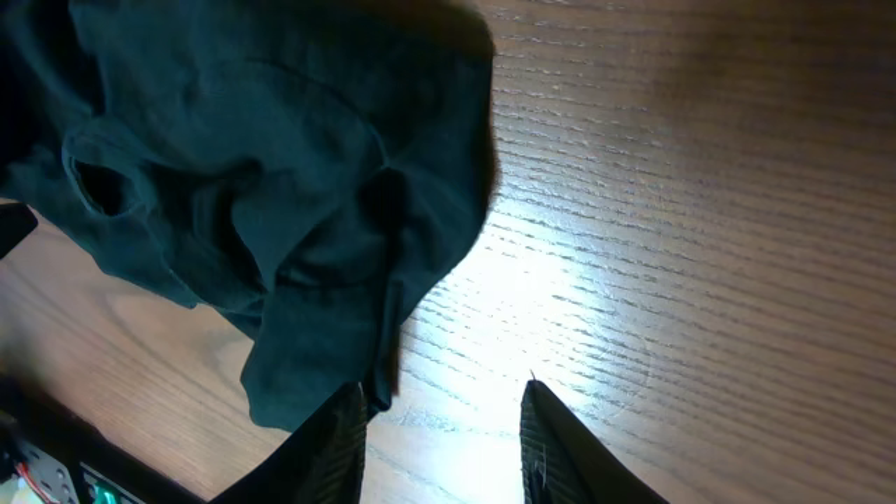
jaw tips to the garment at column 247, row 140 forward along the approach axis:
105 mm.
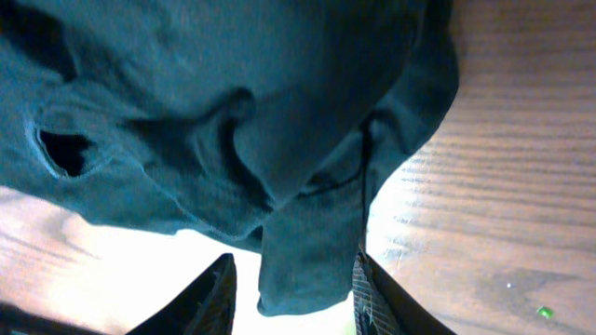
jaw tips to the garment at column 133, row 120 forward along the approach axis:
52 mm.
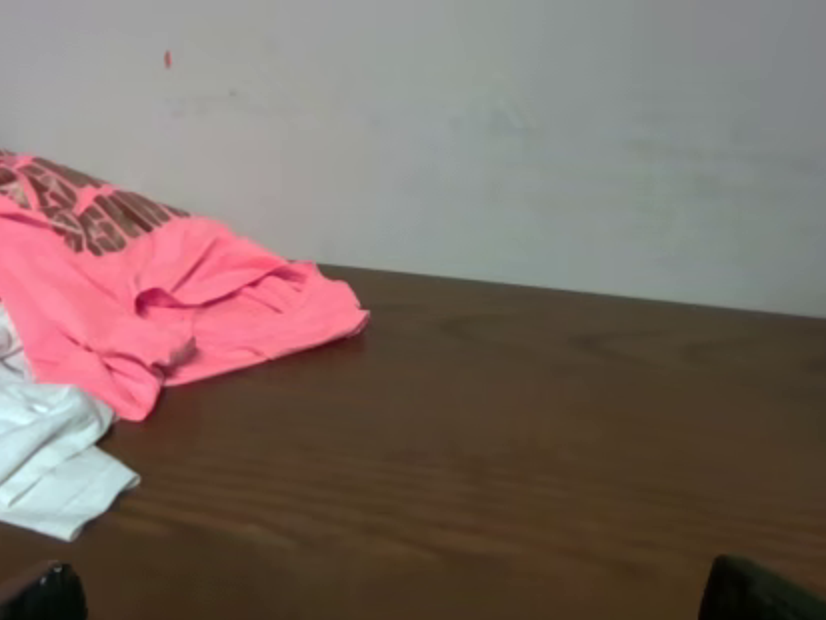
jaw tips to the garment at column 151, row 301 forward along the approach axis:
368 mm.
